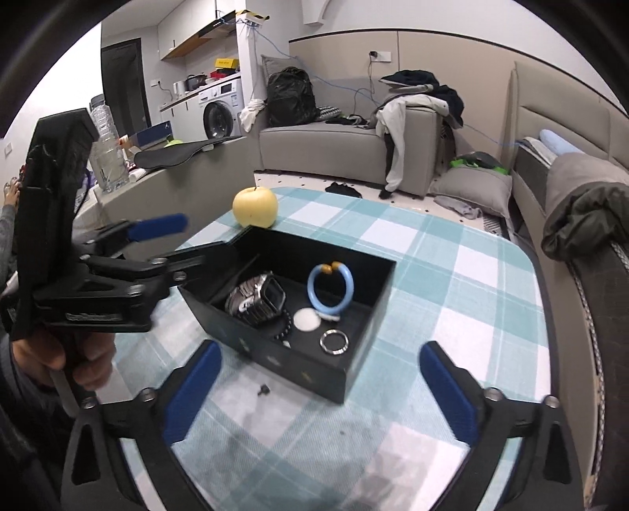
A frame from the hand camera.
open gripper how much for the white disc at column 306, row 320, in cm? 2.6
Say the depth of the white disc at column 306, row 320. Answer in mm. 252
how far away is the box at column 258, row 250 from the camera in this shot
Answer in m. 0.293
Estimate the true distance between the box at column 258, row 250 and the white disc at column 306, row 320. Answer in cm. 10.7
